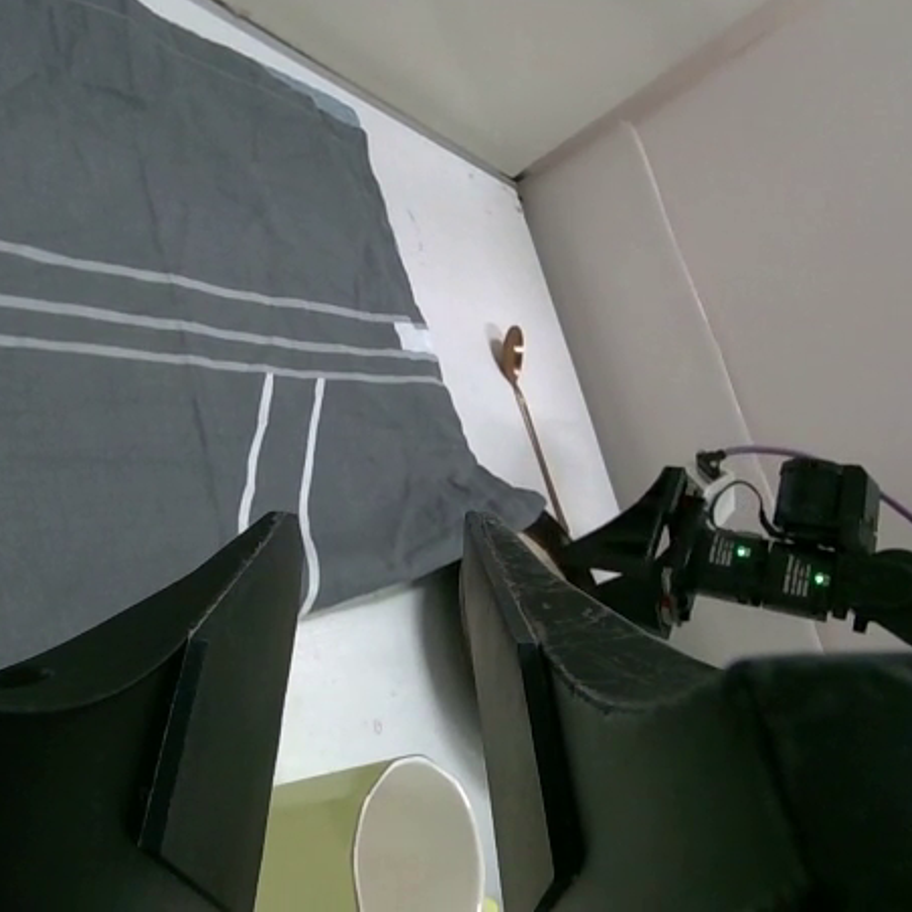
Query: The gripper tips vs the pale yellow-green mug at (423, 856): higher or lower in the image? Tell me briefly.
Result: In the image, the gripper tips appear higher than the pale yellow-green mug at (423, 856).
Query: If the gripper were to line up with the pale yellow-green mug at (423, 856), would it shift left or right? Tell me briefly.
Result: Right, as far as I can tell.
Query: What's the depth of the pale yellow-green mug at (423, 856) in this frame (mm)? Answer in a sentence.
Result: I'd estimate 351 millimetres.
